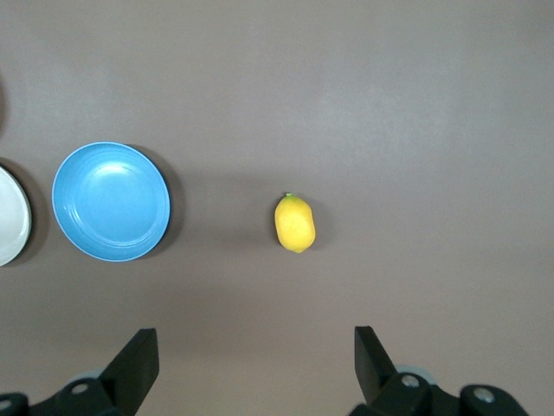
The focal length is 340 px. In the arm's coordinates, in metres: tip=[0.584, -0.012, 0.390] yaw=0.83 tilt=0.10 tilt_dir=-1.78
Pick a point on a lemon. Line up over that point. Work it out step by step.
Lemon: at (295, 225)
Going straight down, the gripper lands at: (289, 212)
Gap right in the image ≈ 0.010 m
Gap up in the image ≈ -0.020 m
Image right, in the arm's axes = (cos(yaw), sin(yaw)) = (cos(0.83), sin(0.83)) = (0.675, 0.738)
Image up, in the arm's axes = (-sin(yaw), cos(yaw)) = (-0.738, 0.675)
Move = gap right × image right + gap up × image up = 0.010 × (0.675, 0.738) + (-0.020) × (-0.738, 0.675) = (0.022, -0.006) m
Goal = tip + move = (0.584, -0.012) + (0.022, -0.006) = (0.606, -0.018) m
Distance to move = √(0.022² + (-0.006)²) = 0.023 m
Lined up before moving (within 0.02 m)? 0.023 ≥ 0.02, so no
